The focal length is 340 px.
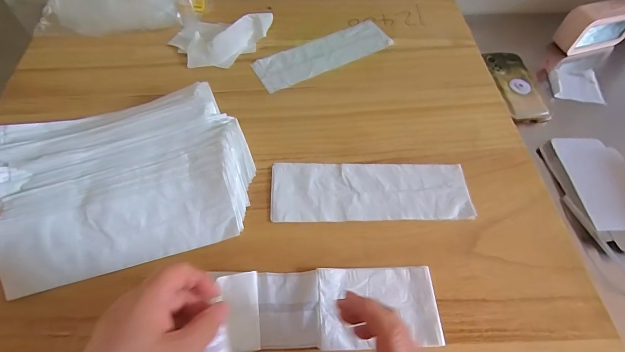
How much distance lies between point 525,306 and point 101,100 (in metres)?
0.651

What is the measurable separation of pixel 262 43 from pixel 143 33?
212 millimetres

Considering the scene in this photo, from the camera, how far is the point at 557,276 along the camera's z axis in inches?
15.79

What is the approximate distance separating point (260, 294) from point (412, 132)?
0.308 meters

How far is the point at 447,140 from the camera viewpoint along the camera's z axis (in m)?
0.499

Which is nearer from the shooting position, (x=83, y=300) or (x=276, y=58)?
(x=83, y=300)

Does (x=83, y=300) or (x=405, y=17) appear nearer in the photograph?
(x=83, y=300)

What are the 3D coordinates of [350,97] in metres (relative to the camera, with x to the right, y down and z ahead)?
(0.060, -0.124, 0.541)

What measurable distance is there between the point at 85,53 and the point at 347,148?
477 mm

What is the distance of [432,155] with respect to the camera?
1.577ft

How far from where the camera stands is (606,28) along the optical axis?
655mm

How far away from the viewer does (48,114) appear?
1.724ft

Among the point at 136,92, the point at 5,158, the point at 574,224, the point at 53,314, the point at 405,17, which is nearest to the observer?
the point at 53,314

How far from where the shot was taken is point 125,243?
1.294 feet

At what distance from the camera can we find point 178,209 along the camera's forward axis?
1.351 feet

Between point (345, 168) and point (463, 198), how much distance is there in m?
0.156

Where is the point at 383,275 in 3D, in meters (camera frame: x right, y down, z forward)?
(0.080, 0.112, 0.386)

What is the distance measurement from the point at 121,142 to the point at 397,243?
0.369 metres

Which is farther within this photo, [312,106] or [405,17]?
[405,17]

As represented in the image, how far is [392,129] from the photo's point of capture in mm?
507

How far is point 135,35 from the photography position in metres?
0.600

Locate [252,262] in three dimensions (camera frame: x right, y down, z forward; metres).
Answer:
(-0.070, 0.100, 0.398)

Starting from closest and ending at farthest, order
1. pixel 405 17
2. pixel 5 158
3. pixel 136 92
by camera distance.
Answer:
pixel 5 158 → pixel 136 92 → pixel 405 17
